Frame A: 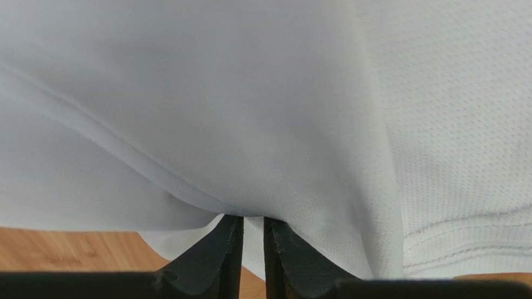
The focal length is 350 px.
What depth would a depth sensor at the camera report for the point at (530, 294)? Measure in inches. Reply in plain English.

In camera coordinates, the point at (530, 294) has a depth of 1.3 inches.

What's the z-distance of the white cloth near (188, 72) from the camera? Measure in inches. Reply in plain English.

The white cloth near (188, 72) appears at a camera distance of 5.2 inches.

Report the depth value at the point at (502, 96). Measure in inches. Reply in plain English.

From the viewpoint of this photo, the point at (502, 96) is 4.6 inches away.

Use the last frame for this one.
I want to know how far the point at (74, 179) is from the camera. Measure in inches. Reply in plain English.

The scene depth at the point at (74, 179) is 6.7 inches.

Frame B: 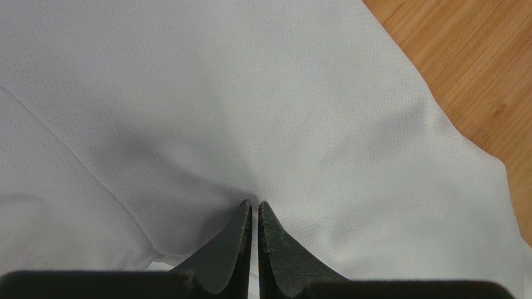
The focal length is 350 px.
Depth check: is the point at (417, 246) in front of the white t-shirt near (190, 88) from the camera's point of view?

No.

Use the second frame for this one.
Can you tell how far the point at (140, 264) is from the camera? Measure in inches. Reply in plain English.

The camera's distance to the point at (140, 264) comes out to 5.7 inches.

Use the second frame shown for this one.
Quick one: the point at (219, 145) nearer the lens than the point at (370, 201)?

Yes.

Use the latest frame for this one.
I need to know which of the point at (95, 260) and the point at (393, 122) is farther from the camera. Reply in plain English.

Comparing how far the point at (95, 260) and the point at (393, 122) are from the camera, the farther is the point at (393, 122).

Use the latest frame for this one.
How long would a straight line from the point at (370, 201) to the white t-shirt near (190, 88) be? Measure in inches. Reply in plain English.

The point at (370, 201) and the white t-shirt near (190, 88) sit about 4.0 inches from each other.

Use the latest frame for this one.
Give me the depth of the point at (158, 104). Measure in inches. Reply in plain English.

Judging by eye, the point at (158, 104) is 5.1 inches from the camera.

